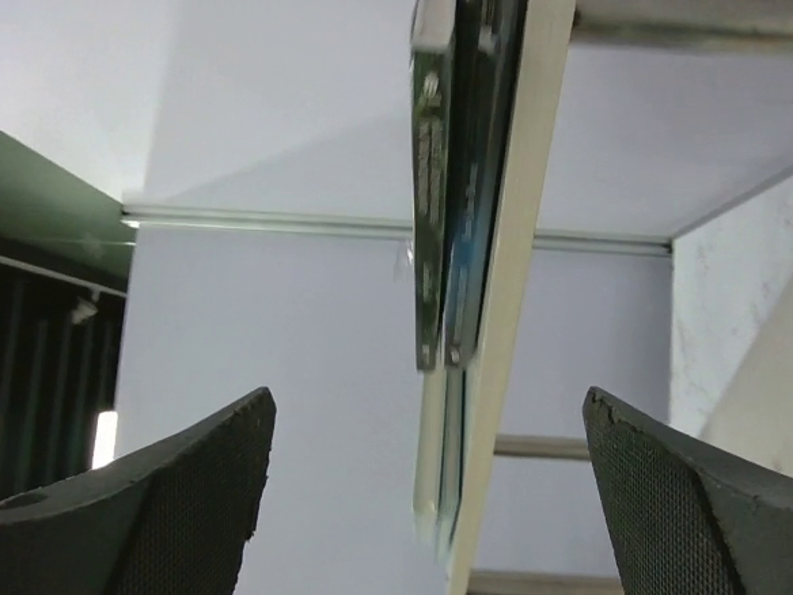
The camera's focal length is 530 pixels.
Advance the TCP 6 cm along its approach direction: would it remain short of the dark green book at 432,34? yes
